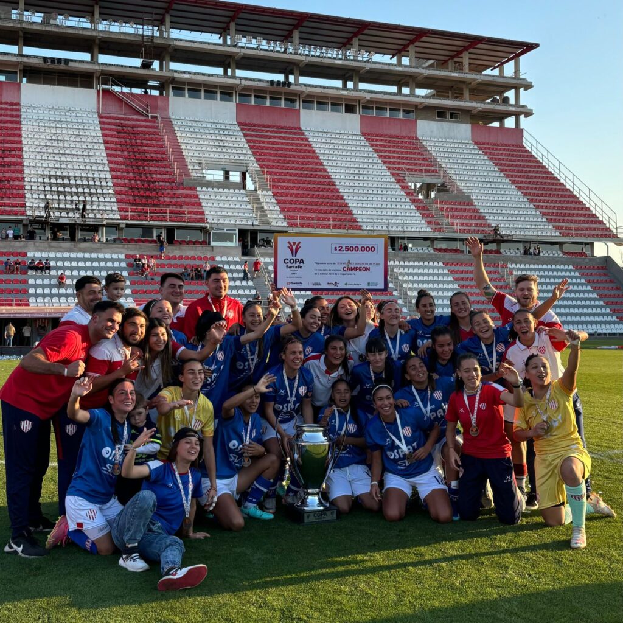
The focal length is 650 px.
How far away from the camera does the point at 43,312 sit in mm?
21734

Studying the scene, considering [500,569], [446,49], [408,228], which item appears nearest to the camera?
[500,569]

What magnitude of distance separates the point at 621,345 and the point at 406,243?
10.4 m

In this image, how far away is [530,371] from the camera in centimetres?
493

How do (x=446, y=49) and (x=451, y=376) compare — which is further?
(x=446, y=49)

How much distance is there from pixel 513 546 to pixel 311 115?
111ft

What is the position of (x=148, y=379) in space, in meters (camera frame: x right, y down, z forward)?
(-1.29, 0.53, 5.10)

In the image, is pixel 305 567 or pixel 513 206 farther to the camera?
pixel 513 206

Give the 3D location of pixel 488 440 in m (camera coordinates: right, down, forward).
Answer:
(1.40, 1.02, 5.12)

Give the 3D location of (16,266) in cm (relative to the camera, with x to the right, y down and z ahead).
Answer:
(-1081, -166, 2375)

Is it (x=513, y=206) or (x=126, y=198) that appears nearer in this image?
(x=126, y=198)

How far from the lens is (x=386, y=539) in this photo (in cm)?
465

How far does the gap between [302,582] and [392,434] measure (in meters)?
1.83

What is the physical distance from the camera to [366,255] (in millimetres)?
15094

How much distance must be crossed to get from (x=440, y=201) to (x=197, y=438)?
30856 millimetres

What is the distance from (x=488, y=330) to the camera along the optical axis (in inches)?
226

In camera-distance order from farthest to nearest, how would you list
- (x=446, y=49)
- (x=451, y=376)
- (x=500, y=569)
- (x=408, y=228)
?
(x=446, y=49)
(x=408, y=228)
(x=451, y=376)
(x=500, y=569)

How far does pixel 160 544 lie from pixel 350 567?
122 centimetres

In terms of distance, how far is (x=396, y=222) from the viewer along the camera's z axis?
1216 inches

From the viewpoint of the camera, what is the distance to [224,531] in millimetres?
4887

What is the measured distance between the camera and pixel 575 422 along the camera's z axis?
4.96 metres

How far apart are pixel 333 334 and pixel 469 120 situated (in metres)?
36.8

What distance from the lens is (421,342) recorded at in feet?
20.8
